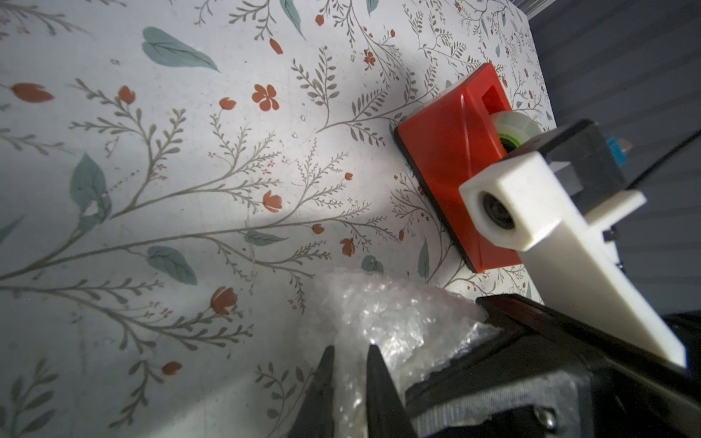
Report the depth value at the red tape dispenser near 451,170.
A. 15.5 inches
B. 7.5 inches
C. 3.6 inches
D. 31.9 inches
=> B
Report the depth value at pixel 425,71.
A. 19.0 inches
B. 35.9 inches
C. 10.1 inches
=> C
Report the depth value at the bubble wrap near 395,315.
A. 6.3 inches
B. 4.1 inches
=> B
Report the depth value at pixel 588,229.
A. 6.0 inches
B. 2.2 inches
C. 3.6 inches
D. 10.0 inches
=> C
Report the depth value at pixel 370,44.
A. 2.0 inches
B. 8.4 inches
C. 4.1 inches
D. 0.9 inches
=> B
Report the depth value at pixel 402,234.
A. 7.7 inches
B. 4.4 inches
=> A
